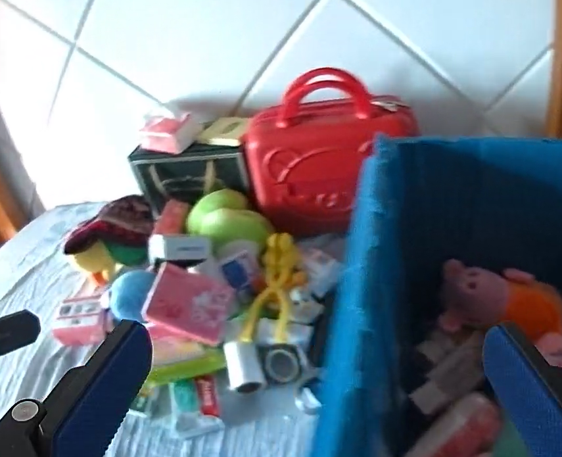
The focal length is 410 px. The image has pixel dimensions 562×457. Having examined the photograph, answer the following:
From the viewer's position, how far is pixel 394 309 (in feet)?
1.17

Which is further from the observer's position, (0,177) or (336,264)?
(0,177)

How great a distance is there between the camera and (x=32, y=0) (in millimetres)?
732

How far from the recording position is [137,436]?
524mm

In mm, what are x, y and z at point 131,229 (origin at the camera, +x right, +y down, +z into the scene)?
(-302, 4, 779)

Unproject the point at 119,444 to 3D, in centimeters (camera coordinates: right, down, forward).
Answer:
(-24.9, 32.5, 51.4)

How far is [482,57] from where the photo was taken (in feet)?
2.31

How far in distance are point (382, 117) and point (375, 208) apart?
13.75 inches

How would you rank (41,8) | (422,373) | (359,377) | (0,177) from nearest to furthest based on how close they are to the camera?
(359,377) → (422,373) → (41,8) → (0,177)

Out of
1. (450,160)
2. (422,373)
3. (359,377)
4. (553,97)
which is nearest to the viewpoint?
(359,377)

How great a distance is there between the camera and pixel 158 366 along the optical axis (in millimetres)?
543

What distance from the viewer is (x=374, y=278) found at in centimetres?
28.1

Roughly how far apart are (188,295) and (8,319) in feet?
1.32

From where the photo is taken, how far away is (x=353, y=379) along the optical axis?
219mm

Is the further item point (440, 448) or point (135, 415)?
point (135, 415)

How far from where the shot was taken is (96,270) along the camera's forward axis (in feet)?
2.54

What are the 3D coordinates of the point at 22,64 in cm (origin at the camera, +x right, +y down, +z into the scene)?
(-69.6, -41.3, 84.7)

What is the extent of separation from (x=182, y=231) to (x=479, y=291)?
1.823ft

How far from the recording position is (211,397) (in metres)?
0.54

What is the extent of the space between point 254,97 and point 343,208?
324 millimetres

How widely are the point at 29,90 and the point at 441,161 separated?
1022mm

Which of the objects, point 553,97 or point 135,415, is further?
point 553,97

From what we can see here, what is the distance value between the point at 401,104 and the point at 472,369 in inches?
17.45
